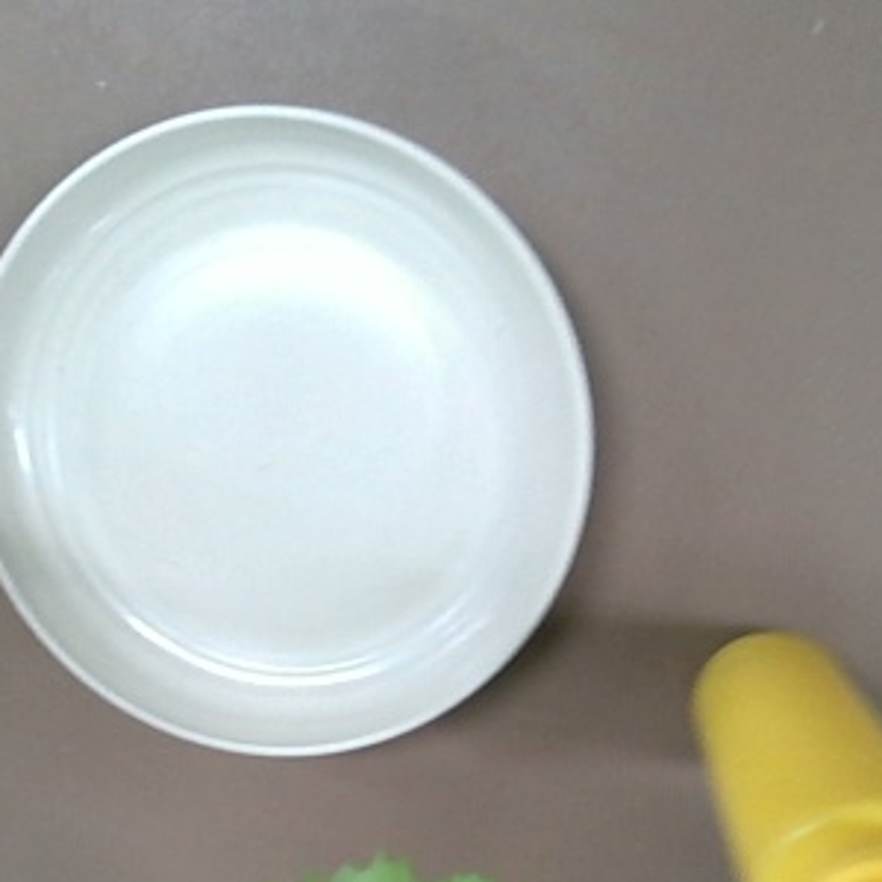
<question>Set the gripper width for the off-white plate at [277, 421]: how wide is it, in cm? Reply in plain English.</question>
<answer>The physical width of the off-white plate at [277, 421] comes out to 19.7 centimeters.</answer>
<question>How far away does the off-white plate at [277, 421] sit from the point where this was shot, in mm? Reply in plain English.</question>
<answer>In this image, the depth of the off-white plate at [277, 421] is roughly 365 millimeters.</answer>
